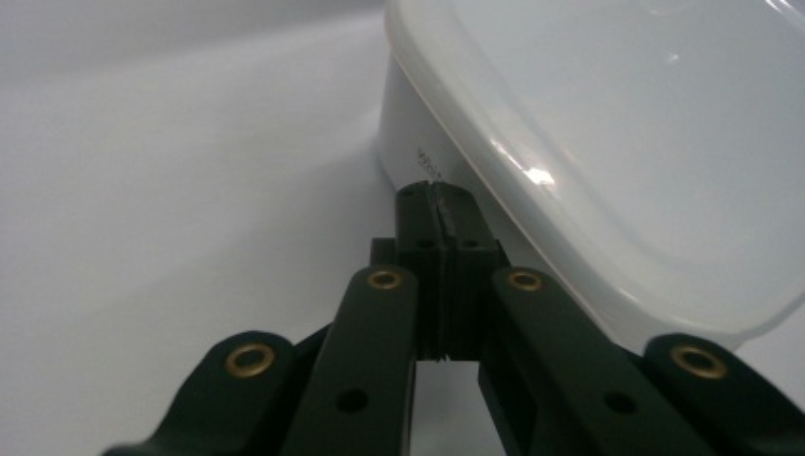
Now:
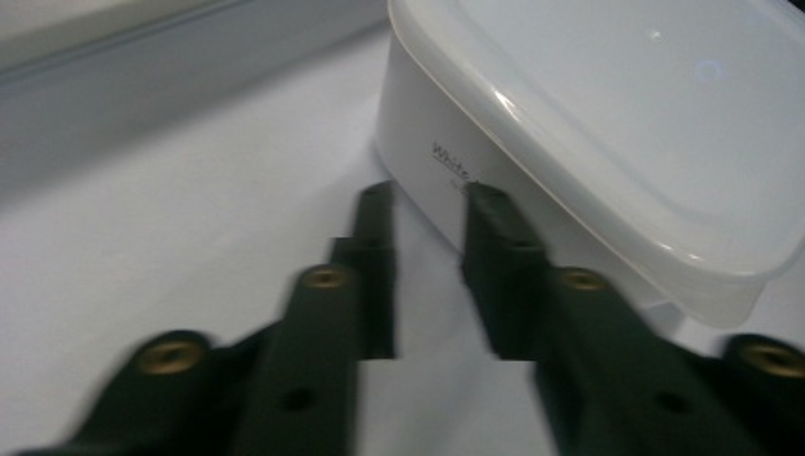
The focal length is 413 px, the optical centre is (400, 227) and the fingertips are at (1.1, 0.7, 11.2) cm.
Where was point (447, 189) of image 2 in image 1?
[762, 21]
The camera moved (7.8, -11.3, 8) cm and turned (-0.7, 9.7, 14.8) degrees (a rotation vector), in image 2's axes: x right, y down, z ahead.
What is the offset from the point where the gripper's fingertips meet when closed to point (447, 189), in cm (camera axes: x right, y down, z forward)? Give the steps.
Same point in image 1: (762, 21)
Lens distortion: small
Corrected for the turn = (762, 21) rotated by (0.7, -9.7, -14.8) degrees = (600, -31)
Shift in y = -31 - 189 = -220 px
Pixels from centre = -31 - 227 = -258 px
Depth = (focal length * move down - pixels from centre * move ahead) / shift = (413 * (-11.3) - (-258) * 8) / (-220) = (-4666.9 - (-2064)) / (-220) = -2602.9 / (-220) = 11.8 cm
Right of the camera = (x - centre x) * depth / focal length = (447 - 400) * 11.8 / 413 = 1.3 cm
Down from the camera = (y - centre y) * depth / focal length = (189 - 227) * 11.8 / 413 = -1.1 cm
Offset = (right, down, depth) - fingertips = (1.3, -1.1, 11.8) - (1.1, 0.7, 11.2) = (0.2, -1.8, 0.6) cm
Is that point where the fingertips would close? maybe
